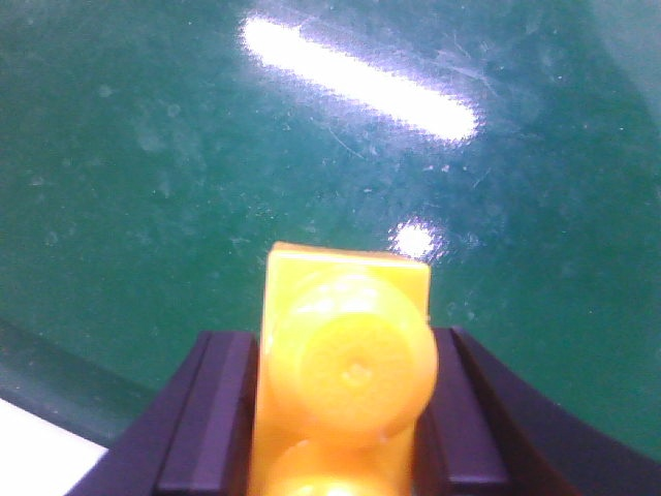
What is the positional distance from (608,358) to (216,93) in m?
0.28

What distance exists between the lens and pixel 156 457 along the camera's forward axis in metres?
0.07

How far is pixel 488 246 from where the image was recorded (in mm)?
302

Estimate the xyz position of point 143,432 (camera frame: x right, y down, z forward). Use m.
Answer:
(-0.029, 0.031, 0.081)

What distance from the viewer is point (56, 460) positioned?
259mm

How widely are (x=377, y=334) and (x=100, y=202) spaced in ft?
0.82

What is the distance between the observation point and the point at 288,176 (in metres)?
0.31

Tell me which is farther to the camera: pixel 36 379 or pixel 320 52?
pixel 320 52

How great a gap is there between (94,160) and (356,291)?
0.846ft

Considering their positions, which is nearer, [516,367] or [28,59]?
[516,367]

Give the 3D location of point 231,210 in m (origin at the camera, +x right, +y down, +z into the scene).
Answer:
(-0.056, -0.013, 0.298)

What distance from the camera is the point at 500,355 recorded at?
0.944 ft

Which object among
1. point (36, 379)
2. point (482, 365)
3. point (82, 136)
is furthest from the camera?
point (82, 136)

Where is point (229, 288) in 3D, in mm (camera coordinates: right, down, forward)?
(-55, 31, 286)

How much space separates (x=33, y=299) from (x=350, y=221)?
0.18 m

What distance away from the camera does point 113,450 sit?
0.08 m

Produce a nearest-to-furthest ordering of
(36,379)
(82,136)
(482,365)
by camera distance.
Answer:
(482,365) < (36,379) < (82,136)

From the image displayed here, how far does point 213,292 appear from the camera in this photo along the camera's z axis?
28.5cm

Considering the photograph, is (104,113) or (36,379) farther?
(104,113)

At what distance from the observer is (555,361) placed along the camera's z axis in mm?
288

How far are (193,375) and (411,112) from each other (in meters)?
0.26

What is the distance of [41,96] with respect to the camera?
30.8 centimetres

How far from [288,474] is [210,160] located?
24.0 cm
